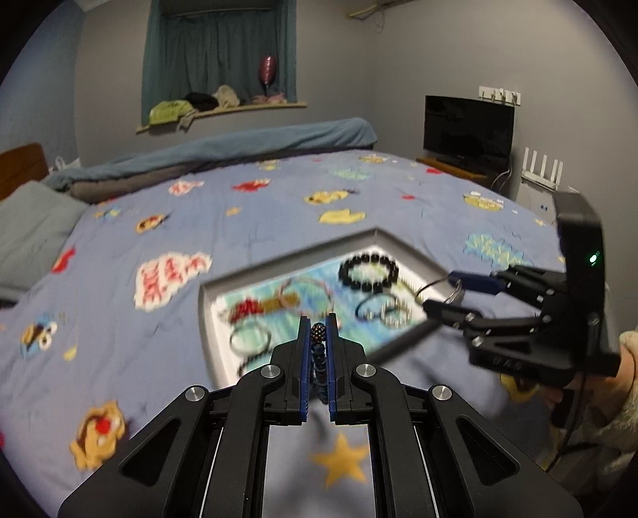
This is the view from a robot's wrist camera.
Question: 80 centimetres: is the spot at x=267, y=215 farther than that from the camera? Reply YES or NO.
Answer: NO

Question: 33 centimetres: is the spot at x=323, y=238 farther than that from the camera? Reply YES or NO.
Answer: YES

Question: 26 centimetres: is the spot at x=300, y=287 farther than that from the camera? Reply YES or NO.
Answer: YES

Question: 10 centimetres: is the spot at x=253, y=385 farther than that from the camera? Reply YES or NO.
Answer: NO

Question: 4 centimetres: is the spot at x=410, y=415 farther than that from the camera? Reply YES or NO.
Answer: YES

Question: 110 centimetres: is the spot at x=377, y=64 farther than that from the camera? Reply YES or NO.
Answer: YES

